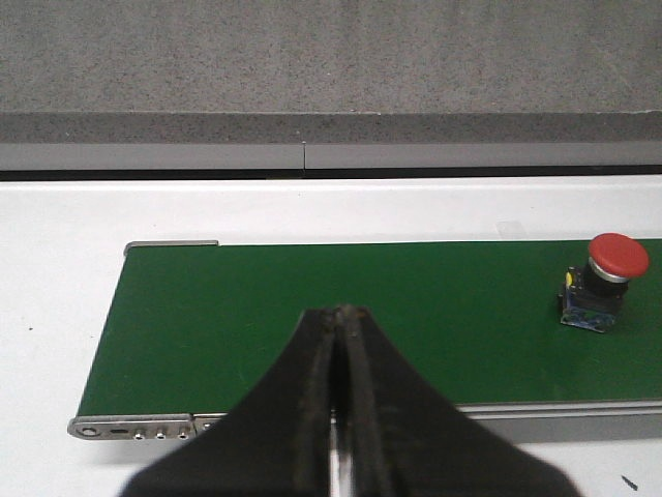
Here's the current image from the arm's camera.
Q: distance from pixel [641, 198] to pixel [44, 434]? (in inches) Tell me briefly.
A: The vector from pixel [641, 198] to pixel [44, 434] has a length of 25.3 inches.
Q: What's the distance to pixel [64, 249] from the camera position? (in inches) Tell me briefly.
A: The range from the camera to pixel [64, 249] is 20.4 inches.
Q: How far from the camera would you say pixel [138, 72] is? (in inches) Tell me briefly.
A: Pixel [138, 72] lies at roughly 22.8 inches from the camera.
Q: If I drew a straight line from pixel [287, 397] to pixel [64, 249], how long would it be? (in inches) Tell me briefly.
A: The distance from pixel [287, 397] to pixel [64, 249] is 20.4 inches.
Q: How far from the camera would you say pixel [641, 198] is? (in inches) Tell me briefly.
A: From where the picture was taken, pixel [641, 198] is about 23.5 inches away.
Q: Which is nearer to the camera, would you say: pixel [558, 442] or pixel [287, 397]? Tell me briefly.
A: Looking at pixel [558, 442] and pixel [287, 397], the camera sits closer to pixel [287, 397].
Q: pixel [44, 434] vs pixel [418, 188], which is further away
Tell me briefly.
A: For pixel [44, 434] versus pixel [418, 188], the deeper object is pixel [418, 188].
